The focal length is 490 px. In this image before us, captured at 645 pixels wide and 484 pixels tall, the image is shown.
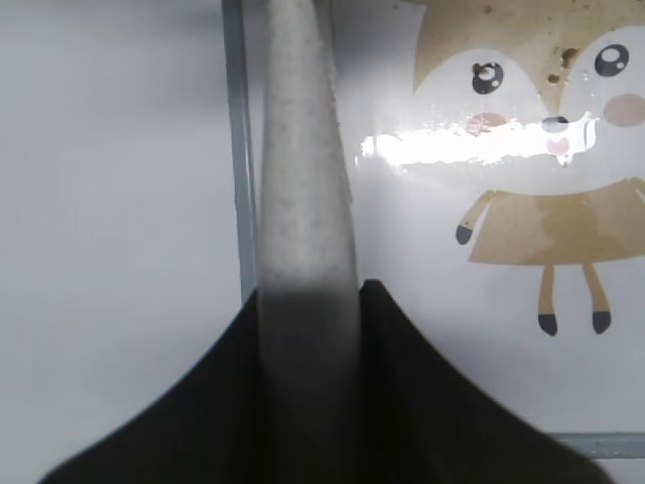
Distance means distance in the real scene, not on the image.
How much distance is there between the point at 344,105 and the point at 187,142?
6.5cm

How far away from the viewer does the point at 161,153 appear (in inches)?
7.87

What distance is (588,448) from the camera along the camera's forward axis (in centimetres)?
16.0

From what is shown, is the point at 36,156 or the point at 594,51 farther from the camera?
the point at 36,156

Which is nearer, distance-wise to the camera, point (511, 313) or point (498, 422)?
point (498, 422)

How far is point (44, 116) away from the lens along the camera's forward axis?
0.700 ft

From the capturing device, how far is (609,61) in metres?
0.16

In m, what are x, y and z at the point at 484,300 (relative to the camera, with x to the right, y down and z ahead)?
(0.054, 0.026, 0.168)

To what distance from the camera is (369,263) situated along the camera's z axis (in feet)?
0.58

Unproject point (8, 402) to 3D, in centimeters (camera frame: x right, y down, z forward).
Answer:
(-13.7, 7.8, 21.5)

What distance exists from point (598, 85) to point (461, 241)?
0.217 feet

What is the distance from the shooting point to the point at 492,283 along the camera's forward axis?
16.7 cm

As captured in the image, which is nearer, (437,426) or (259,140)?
(437,426)

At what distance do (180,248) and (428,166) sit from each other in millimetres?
101

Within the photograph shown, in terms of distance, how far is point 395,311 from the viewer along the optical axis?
10.3cm

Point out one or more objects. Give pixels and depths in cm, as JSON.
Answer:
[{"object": "grey handle", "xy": [302, 151], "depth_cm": 9.7}, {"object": "printed cartoon", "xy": [544, 222], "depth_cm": 16.4}]

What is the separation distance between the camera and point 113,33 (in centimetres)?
20.6

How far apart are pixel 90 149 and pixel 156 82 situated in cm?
4.0
